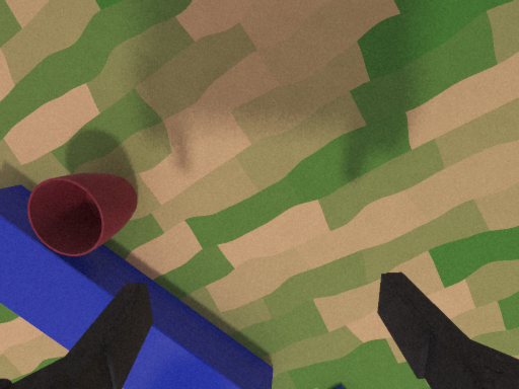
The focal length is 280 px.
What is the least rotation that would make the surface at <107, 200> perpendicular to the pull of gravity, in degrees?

Approx. 88 deg

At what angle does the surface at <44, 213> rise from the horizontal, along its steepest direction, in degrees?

Approx. 89 deg

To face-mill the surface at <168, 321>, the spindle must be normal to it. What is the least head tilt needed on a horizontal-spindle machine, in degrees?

Approx. 0 deg

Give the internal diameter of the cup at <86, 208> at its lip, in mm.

Approx. 44mm

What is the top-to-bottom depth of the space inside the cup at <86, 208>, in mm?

Approx. 40mm

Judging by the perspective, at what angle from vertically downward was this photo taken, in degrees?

Approx. 16 deg

